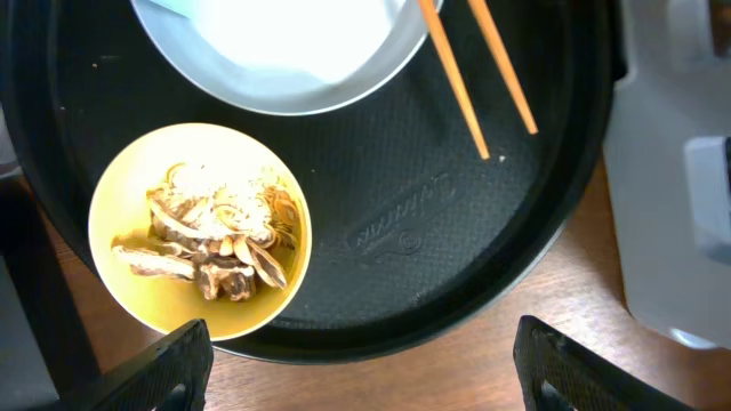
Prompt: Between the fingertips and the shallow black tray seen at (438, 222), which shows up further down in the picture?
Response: The fingertips

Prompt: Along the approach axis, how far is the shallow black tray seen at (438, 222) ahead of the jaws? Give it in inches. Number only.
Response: 5.8

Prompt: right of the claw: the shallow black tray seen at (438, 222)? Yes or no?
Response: Yes

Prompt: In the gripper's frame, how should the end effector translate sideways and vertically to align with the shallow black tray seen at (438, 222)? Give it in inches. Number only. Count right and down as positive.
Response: (1.9, 1.8)

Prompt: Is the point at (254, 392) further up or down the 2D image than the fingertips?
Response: Down

